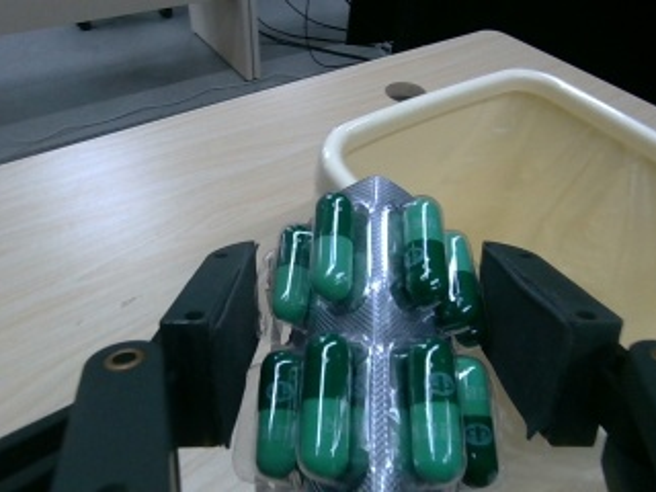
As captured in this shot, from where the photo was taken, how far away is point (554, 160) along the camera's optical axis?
0.830ft

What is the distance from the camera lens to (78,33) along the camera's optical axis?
199.6 cm

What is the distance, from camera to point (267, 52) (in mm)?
1929

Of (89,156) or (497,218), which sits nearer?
(497,218)

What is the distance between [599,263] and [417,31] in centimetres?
139.9

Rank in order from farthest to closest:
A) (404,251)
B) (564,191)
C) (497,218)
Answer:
(497,218) → (564,191) → (404,251)

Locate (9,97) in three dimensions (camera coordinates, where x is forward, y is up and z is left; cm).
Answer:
(163.0, 54.3, 116.5)

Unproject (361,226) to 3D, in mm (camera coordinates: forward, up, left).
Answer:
(98, 4, -7)

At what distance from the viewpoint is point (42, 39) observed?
1.938 meters

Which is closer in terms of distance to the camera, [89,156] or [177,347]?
[177,347]

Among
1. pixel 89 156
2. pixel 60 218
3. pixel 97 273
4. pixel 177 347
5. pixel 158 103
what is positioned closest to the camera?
pixel 177 347

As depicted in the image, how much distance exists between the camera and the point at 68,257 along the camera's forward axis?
330 millimetres

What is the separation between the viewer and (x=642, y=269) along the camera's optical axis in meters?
0.233

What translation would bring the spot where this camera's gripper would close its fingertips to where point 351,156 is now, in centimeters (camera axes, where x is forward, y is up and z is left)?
(8.5, 4.7, 0.1)

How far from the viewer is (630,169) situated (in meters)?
0.221

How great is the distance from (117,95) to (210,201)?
156.5cm

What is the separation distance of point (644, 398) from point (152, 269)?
1.042ft

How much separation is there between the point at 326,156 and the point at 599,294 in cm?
19.1

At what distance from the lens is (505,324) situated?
0.086m

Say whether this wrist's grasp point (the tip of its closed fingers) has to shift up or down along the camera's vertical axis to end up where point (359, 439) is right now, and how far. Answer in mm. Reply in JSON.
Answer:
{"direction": "down", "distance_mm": 24}

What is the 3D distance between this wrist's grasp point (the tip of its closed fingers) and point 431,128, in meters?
0.141

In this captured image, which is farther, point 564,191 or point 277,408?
point 564,191

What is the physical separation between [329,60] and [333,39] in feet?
0.580

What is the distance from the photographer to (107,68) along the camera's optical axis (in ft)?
5.913

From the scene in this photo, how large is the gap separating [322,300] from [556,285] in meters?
0.043

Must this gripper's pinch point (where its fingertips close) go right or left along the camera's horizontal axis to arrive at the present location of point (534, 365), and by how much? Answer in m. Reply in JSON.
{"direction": "right", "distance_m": 0.025}

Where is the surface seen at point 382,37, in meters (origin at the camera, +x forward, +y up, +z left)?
(1.691, 0.794, -0.208)
